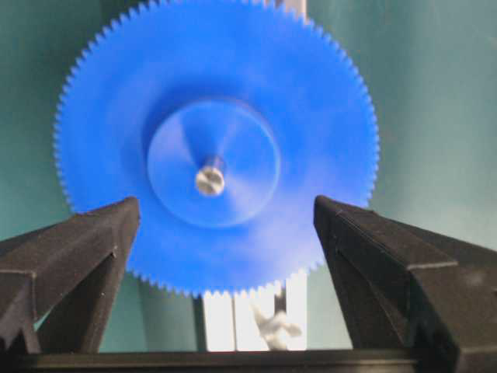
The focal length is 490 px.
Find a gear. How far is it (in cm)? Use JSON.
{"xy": [220, 112], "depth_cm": 21.5}
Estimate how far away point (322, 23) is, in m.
0.262
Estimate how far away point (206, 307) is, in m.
0.307
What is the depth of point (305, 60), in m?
0.214
